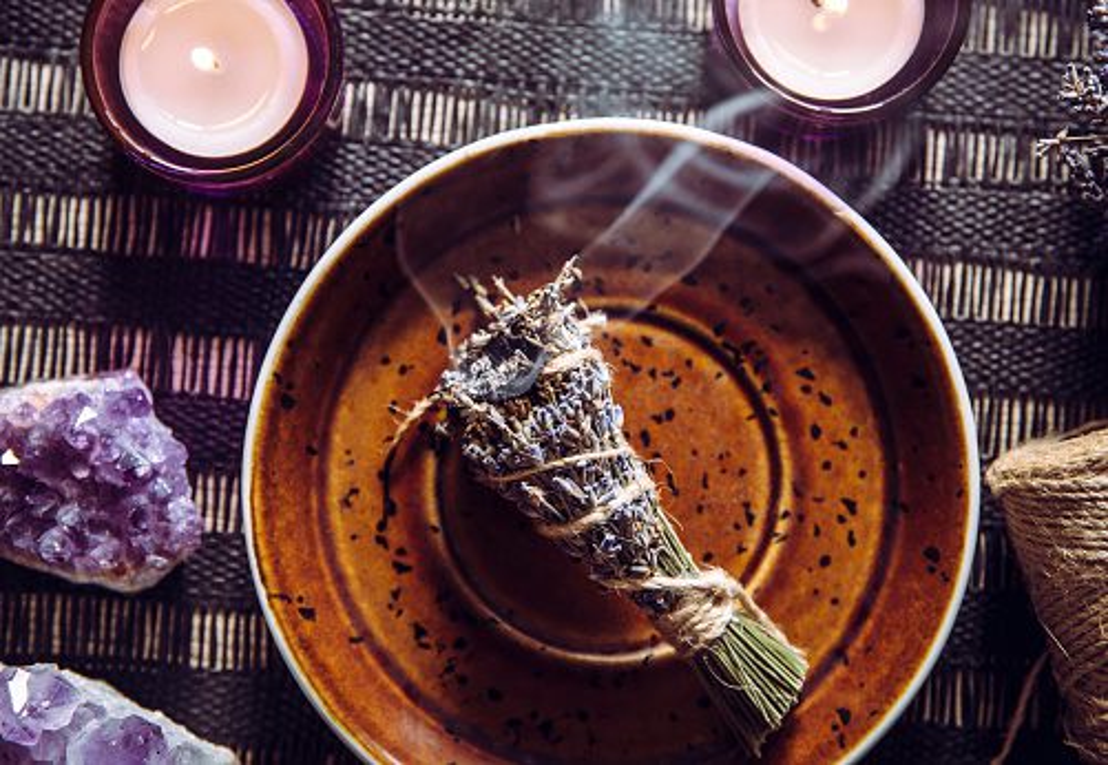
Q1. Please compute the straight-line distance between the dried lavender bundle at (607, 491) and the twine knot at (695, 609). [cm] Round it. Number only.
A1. 4

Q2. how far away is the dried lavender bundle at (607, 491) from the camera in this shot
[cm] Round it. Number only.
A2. 40

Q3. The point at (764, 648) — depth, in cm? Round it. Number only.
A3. 42

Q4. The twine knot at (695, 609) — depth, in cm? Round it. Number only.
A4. 42

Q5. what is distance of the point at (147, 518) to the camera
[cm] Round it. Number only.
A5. 44

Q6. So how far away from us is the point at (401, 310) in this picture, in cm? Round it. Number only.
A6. 44

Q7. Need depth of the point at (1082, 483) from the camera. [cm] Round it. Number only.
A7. 41

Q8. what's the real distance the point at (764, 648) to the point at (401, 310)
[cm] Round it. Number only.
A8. 11

